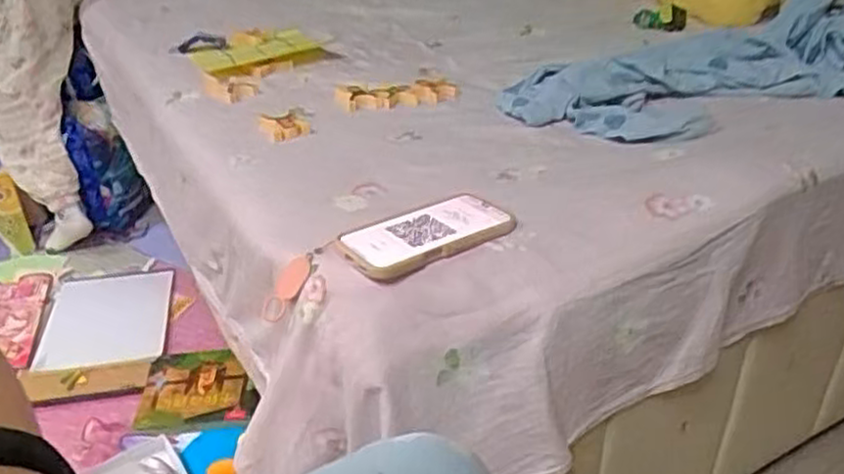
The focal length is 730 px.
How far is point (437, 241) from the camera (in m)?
0.652
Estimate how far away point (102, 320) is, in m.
1.383
